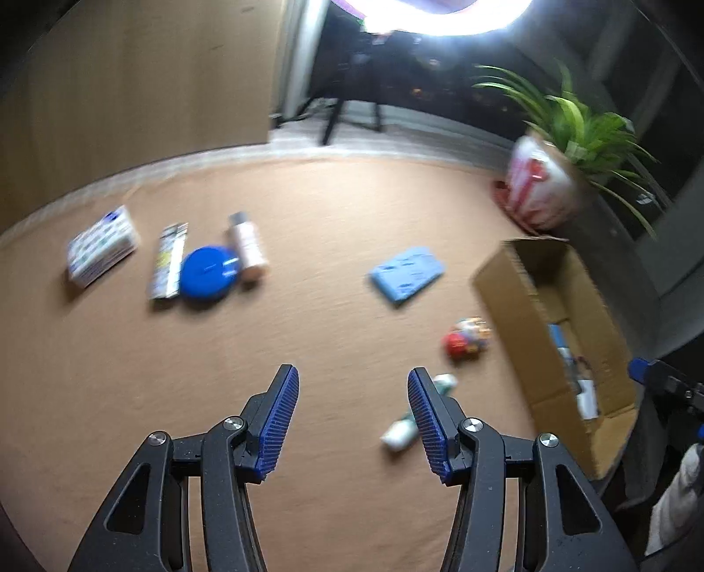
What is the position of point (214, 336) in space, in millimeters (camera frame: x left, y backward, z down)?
(104, -183, 27)

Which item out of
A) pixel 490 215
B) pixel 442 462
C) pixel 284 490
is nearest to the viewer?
pixel 442 462

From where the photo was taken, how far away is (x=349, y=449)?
167 millimetres

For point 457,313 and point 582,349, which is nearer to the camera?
point 457,313

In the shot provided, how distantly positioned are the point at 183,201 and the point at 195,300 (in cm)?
13.0

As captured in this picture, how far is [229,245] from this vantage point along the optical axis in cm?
22.6

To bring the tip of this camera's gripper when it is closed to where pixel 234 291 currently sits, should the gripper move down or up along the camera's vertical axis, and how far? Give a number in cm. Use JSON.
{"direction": "up", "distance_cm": 4.2}

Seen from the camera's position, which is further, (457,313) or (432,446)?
(457,313)

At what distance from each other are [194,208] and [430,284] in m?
0.257

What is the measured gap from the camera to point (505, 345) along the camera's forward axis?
0.799 feet

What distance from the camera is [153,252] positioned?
0.201 metres

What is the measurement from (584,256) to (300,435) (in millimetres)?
654

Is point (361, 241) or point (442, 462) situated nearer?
point (442, 462)

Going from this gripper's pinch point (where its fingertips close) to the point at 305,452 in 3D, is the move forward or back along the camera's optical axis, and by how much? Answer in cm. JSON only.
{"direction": "forward", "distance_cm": 2.9}

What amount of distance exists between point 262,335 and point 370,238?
146 millimetres

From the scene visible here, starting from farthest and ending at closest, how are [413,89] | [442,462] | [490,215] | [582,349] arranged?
[413,89], [490,215], [582,349], [442,462]

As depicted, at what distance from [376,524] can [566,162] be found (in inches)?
18.37

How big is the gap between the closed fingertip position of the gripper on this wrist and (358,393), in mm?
69

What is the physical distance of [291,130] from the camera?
0.365 metres

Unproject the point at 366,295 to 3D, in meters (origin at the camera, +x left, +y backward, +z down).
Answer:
(-0.011, -0.236, -0.005)

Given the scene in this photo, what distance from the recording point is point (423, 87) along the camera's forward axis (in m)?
0.456

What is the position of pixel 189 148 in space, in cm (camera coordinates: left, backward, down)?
(22.7, -28.0, -20.9)

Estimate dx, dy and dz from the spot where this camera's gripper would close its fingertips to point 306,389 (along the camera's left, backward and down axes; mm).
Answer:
(33, -52, 28)

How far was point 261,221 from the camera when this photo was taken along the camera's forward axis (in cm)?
24.9

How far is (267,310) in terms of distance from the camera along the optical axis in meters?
0.205

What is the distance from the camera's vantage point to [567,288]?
294mm

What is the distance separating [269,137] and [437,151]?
1.036 ft
